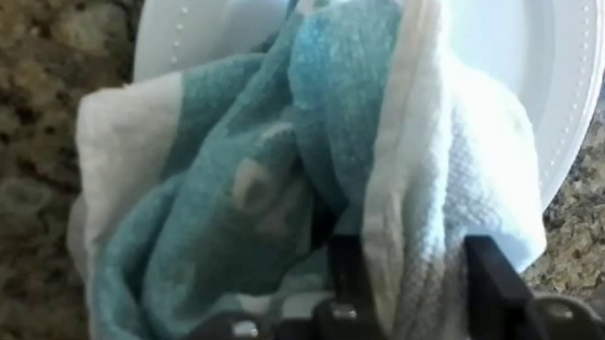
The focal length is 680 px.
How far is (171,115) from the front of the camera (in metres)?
0.180

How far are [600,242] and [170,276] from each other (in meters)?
0.244

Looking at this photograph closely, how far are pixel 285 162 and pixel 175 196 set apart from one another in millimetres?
30

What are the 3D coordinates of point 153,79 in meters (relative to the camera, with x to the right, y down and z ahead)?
(-0.040, -0.024, 0.184)

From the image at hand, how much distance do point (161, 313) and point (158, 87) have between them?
2.35 inches

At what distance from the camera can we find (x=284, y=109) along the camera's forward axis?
0.570ft

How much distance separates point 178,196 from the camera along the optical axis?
0.171 metres

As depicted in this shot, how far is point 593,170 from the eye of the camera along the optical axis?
1.031ft

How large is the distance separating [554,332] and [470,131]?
56 mm

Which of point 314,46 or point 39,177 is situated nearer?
point 314,46

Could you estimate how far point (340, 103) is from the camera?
159mm

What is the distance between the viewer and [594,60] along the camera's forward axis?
275 millimetres

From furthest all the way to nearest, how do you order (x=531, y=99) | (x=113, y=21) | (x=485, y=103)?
(x=531, y=99)
(x=113, y=21)
(x=485, y=103)

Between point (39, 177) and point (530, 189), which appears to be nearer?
point (530, 189)

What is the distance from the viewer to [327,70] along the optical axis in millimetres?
162

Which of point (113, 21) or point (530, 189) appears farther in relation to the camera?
point (113, 21)

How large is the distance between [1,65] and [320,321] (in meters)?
0.125

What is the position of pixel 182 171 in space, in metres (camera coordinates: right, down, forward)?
(-0.032, 0.001, 0.181)

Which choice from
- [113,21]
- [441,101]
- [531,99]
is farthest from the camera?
[531,99]

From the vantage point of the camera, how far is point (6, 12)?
188 millimetres

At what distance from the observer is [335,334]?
117 mm

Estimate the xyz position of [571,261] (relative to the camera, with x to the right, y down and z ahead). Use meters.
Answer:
(0.128, 0.044, 0.328)

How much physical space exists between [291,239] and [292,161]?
2.0cm
